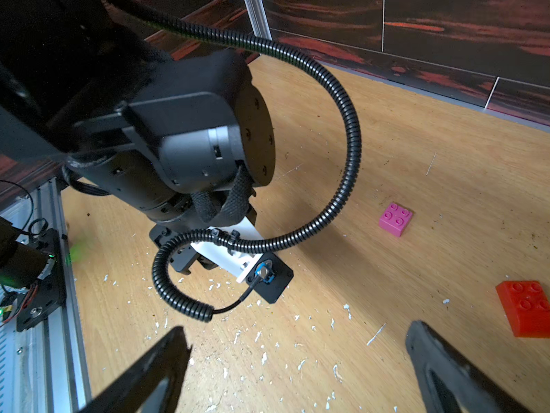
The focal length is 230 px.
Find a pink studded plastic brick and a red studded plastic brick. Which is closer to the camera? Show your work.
Pink studded plastic brick: pixel (393, 221), depth ~ 31.0 cm
Red studded plastic brick: pixel (531, 316), depth ~ 22.3 cm
Compare the depths: 22.3 < 31.0
Answer: red studded plastic brick
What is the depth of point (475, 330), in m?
0.242
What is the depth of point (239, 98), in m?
0.118
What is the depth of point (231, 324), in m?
0.304
